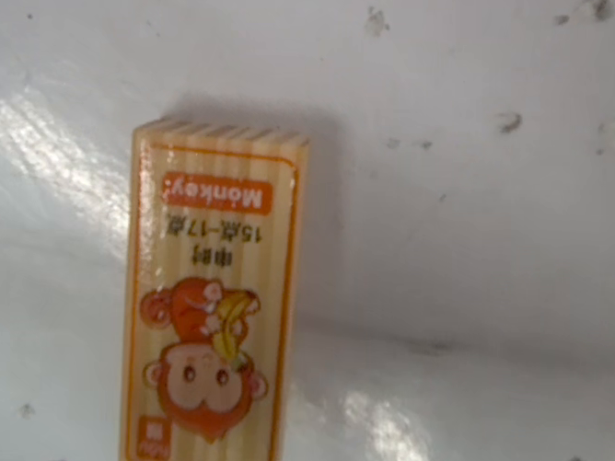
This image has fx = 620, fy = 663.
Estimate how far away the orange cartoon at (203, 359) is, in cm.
10.6
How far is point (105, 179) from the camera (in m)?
0.118
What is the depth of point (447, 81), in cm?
11.3
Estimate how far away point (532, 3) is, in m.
0.111
